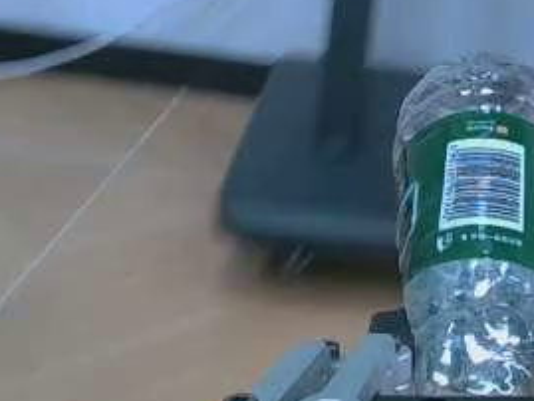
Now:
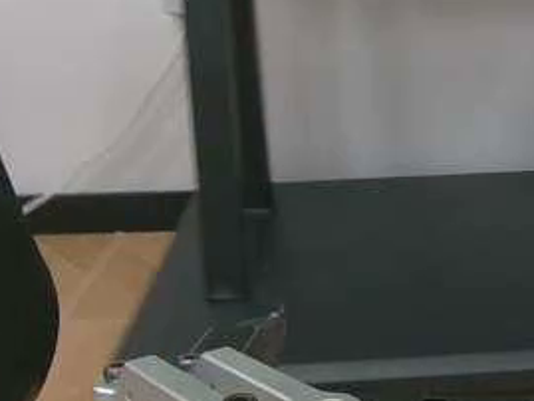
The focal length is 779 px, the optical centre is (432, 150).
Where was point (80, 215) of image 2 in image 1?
[144, 64]
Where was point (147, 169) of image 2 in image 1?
[222, 29]
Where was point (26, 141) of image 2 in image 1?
out of view
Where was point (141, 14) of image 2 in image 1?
out of view
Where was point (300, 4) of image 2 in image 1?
out of view
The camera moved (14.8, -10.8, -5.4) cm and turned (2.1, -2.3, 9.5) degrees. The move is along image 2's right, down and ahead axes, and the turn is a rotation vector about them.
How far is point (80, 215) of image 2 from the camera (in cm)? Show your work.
Match in image 1: (144, 64)
Lens distortion: small
With the camera's turn undone = (144, 64) rotated by (-2.1, 2.3, -9.5) degrees = (172, 139)
Disparity in x = 172 − 80 = 92 px
Pixels from centre = 172 − 432 = -260 px
Depth = (focal length × move right − pixels from centre × move ahead) ÷ disparity = (779 × 14.8 − (-260) × (-5.4)) ÷ 92 = (11529.2 − 1404) ÷ 92 = 10125.2 ÷ 92 = 110.1 cm
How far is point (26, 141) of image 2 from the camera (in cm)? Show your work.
Match in image 1: out of view, so can't triangulate
Depth by eye ≈ 106.7 cm
